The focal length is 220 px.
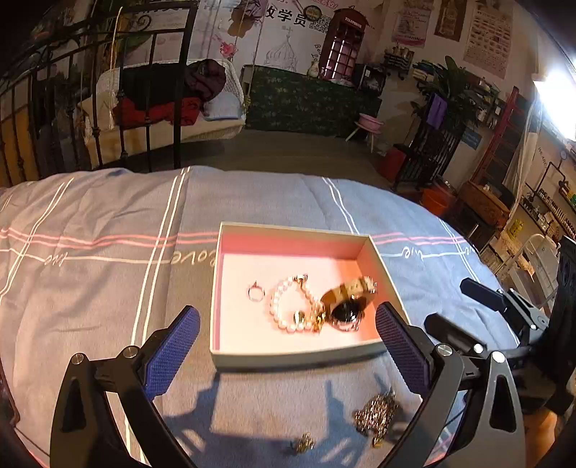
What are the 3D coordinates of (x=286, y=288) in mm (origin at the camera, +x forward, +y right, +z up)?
(262, -2, -55)

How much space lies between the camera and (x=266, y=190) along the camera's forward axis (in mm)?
408

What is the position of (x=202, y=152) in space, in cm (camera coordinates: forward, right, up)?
(160.6, -69.3, 73.4)

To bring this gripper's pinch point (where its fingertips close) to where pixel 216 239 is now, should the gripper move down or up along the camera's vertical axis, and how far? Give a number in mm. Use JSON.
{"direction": "up", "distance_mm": 39}

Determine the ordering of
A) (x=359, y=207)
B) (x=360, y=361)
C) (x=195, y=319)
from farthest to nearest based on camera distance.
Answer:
(x=359, y=207)
(x=360, y=361)
(x=195, y=319)

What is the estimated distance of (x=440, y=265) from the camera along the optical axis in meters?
0.37

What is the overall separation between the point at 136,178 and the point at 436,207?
220.2cm

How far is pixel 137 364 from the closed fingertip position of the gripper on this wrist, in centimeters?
9.2

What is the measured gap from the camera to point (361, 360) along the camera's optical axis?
0.21m

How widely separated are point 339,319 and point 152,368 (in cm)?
21.3

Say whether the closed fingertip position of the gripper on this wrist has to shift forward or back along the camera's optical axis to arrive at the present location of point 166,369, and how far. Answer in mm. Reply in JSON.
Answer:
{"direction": "back", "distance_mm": 61}

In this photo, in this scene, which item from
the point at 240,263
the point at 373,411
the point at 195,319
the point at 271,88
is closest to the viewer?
the point at 195,319

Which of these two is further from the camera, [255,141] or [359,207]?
[255,141]

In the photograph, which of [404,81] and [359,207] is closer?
[359,207]

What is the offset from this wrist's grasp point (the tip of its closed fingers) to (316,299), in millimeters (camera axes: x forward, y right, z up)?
(127, 35, -33)

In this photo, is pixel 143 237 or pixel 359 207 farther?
pixel 359 207

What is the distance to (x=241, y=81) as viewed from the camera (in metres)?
1.98

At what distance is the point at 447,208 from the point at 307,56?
8.088 ft

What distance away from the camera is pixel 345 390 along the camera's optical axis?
0.18 meters

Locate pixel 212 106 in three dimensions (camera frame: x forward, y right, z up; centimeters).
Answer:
(121.1, -50.1, 90.7)

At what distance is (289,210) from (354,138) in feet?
9.46

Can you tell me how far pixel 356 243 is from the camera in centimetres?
30.1

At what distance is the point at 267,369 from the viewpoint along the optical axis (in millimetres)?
186

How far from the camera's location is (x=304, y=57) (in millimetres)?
2078

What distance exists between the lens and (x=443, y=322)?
11.9 centimetres

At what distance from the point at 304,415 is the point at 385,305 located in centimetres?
14.1

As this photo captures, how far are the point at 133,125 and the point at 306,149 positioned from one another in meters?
1.61
